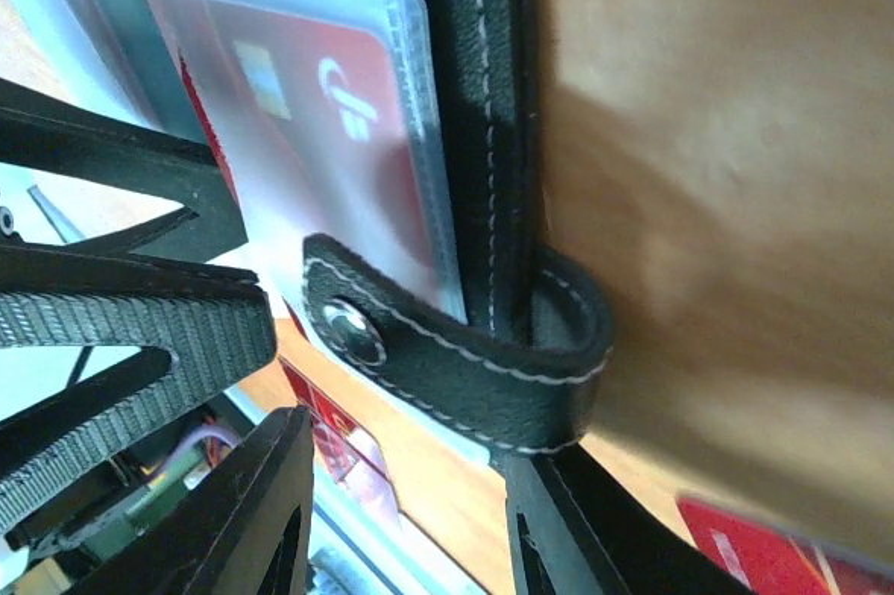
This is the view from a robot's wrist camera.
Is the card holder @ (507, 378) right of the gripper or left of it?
right
